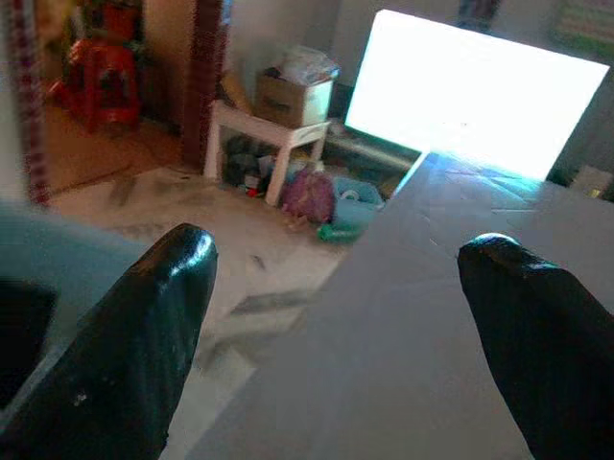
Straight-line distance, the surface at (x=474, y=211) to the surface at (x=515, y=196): 15.3 cm.
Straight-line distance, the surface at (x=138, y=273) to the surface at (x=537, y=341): 7.6 cm.
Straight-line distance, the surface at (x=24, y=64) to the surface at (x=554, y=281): 134.5 cm.
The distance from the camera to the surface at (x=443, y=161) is 61.3 cm.
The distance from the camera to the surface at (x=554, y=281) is 7.5 cm.
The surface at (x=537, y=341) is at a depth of 7.2 cm.
